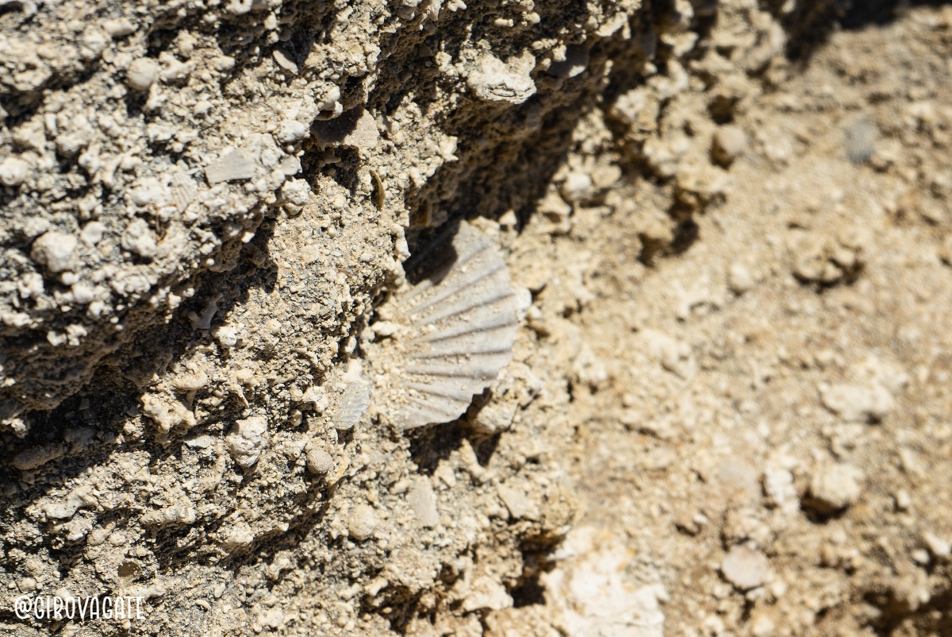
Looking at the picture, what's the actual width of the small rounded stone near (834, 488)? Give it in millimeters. 15 millimeters
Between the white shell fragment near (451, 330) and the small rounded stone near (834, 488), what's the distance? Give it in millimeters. 103 millimeters
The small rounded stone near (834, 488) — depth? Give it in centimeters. 24.6 centimeters
